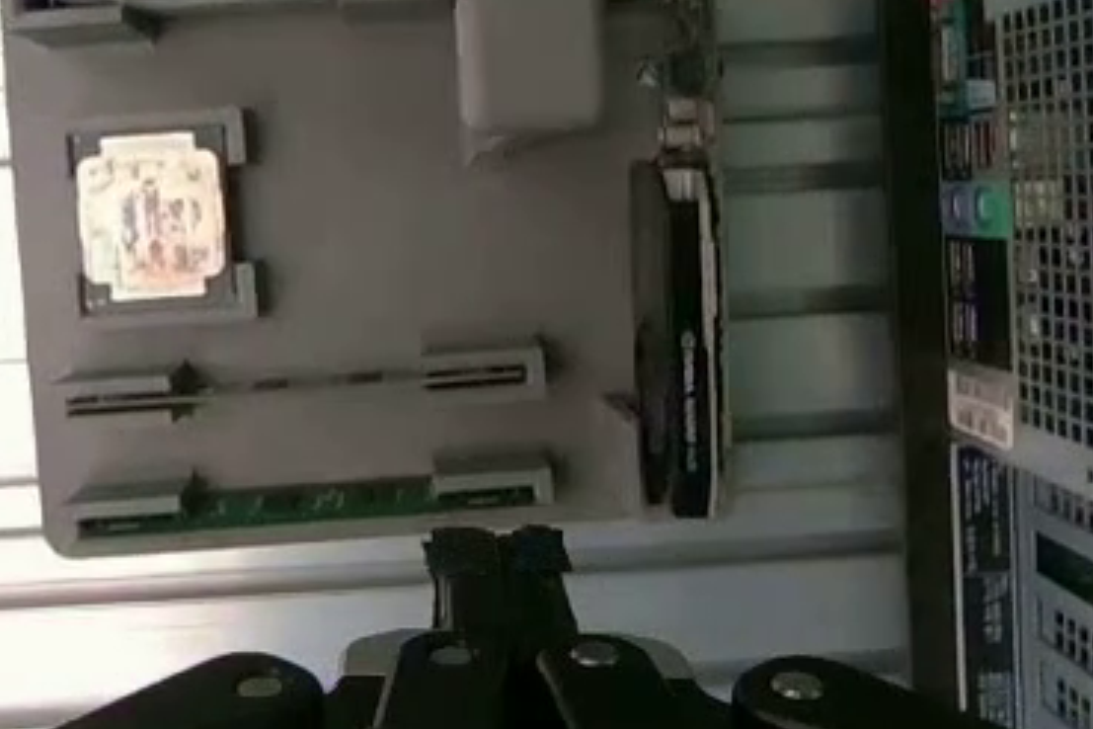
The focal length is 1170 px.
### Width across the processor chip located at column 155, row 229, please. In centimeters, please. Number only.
4.3

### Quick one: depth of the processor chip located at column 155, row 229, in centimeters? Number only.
34.8

